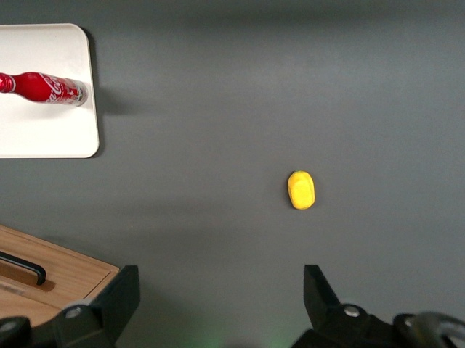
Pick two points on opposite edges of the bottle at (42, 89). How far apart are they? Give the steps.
Physical size ~ 4.9 cm
Edge pixels: (40, 103), (45, 74)
Apparent size = sqrt((45 - 40)**2 + (103 - 74)**2) = 29 px
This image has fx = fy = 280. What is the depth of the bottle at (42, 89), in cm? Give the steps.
Distance from the camera = focal length * physical size / apparent size = 280 * 4.9 / 29 = 47.3 cm
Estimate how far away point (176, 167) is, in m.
0.598
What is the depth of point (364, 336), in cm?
8.4
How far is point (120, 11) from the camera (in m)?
0.543
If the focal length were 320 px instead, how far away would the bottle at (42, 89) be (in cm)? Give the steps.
Distance from the camera = focal length * physical size / apparent size = 320 * 4.9 / 29 = 54.1 cm
